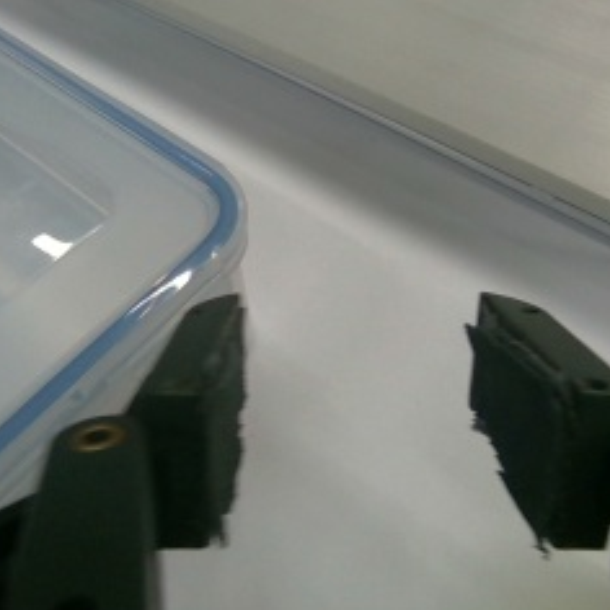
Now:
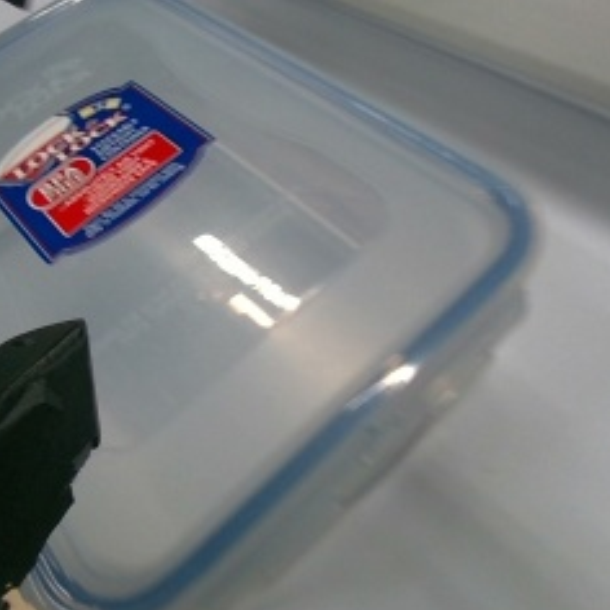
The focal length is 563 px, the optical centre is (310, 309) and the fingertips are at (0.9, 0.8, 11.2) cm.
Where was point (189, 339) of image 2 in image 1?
out of view
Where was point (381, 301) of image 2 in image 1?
[99, 281]
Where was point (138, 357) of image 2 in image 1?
out of view
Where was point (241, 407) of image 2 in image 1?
out of view
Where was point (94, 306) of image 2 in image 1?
out of view
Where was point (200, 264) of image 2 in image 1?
out of view
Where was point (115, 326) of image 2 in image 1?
out of view
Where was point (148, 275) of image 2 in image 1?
out of view
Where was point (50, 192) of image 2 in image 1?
out of view
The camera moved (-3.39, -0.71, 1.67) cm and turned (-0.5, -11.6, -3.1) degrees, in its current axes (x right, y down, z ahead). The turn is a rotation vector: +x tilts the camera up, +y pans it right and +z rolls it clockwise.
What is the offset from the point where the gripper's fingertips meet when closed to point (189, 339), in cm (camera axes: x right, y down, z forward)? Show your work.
Same point in image 1: out of view, so can't triangulate
Depth ≈ 11.3 cm
Right of the camera = (x - centre x) * depth / focal length = (189 - 310) * 11.3 / 563 = -2.4 cm
Down from the camera = (y - centre y) * depth / focal length = (339 - 309) * 11.3 / 563 = 0.6 cm
Offset = (right, down, depth) - fingertips = (-2.4, 0.6, 11.3) - (0.9, 0.8, 11.2) = (-3.3, -0.2, 0.1) cm
Between the fingers? maybe
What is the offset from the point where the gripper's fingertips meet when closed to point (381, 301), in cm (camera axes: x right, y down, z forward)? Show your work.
Same point in image 1: (99, 281)
Lens distortion: small
With the camera's turn undone = (99, 281) rotated by (0.5, 11.6, 3.1) degrees = (223, 270)
Disparity in x = 223 - 381 = -158 px
Pixels from centre = 223 - 310 = -87 px
Depth = (focal length * move right - pixels from centre * move ahead) / disparity = (563 * (-3.39) - (-87) * 1.67) / (-158) = (-1908.57 - (-145.29)) / (-158) = -1763.28 / (-158) = 11.2 cm
Right of the camera = (x - centre x) * depth / focal length = (381 - 310) * 11.2 / 563 = 1.4 cm
Down from the camera = (y - centre y) * depth / focal length = (301 - 309) * 11.2 / 563 = -0.2 cm
Offset = (right, down, depth) - fingertips = (1.4, -0.2, 11.2) - (0.9, 0.8, 11.2) = (0.5, -1.0, 0.0) cm
Between the fingers? yes
